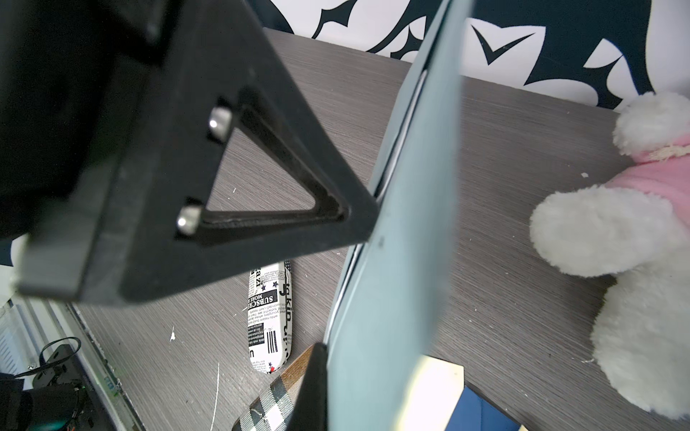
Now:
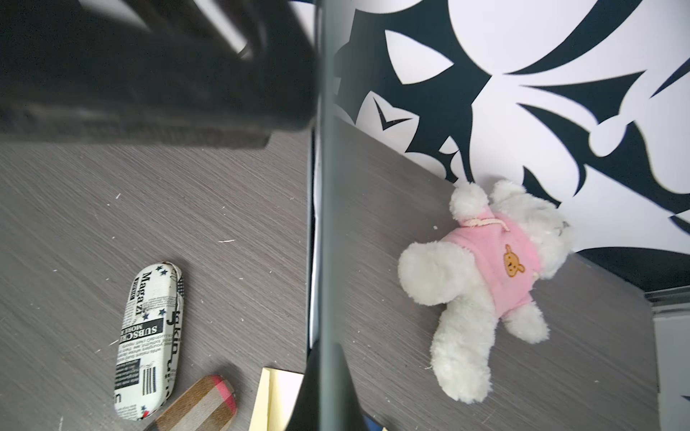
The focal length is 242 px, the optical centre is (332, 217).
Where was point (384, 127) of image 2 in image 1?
[490, 60]
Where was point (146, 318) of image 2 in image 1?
[264, 289]
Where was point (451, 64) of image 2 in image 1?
out of view
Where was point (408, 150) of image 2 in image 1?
[529, 80]
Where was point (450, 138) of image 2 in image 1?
[604, 42]
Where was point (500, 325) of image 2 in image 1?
out of view
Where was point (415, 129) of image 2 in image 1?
[540, 48]
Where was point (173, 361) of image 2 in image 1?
[288, 327]
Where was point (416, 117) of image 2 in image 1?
[541, 30]
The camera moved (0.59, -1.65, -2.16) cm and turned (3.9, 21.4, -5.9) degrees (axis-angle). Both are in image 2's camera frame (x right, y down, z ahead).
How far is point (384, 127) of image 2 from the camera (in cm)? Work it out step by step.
Same point in image 1: (490, 60)
Lens distortion: small, but non-square pixels can throw off triangulation
Depth ≈ 50.1 cm
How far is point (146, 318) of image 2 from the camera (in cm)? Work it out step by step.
Same point in image 1: (264, 289)
Lens distortion: small, but non-square pixels can throw off triangulation
Depth ≈ 28.7 cm
